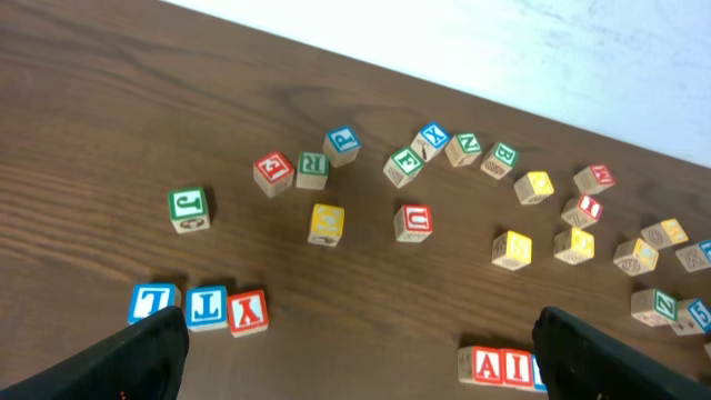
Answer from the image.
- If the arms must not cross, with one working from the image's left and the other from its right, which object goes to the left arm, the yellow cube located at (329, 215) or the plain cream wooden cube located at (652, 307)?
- The yellow cube.
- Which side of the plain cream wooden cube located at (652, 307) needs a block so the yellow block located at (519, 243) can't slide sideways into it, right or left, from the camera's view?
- Left.
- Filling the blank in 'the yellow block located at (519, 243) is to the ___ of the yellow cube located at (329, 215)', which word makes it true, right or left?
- Right.
